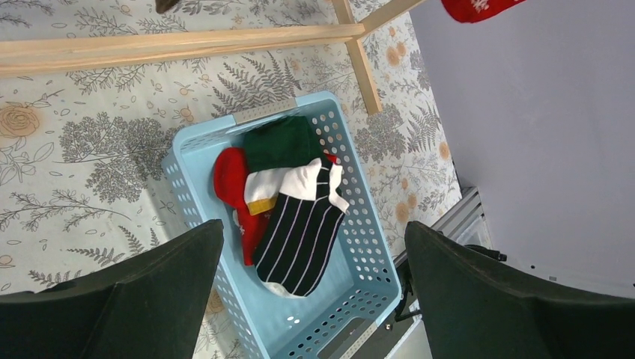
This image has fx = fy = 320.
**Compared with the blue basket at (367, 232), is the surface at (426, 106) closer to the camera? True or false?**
false

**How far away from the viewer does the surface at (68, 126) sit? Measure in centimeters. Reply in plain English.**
Seen from the camera, the surface at (68, 126) lies at a depth of 29.0 centimeters.

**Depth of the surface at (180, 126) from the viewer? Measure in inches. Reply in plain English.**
Along the camera's viewing axis, the surface at (180, 126) is 14.0 inches out.

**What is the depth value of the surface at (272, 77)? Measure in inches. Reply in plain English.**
Looking through the camera, the surface at (272, 77) is about 17.3 inches away.

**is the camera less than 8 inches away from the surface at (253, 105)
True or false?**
false

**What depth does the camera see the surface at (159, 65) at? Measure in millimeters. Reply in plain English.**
From the viewpoint of this photo, the surface at (159, 65) is 346 millimeters away.

